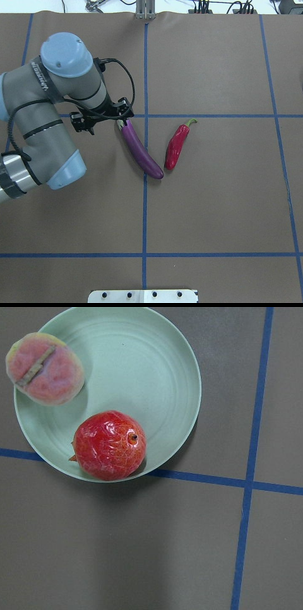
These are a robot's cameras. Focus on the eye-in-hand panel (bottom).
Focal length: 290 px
### Do you know how wide the bumpy red fruit seen at [109, 446] is?
7.8 cm

### Report the depth value at the bumpy red fruit seen at [109, 446].
30.7 cm

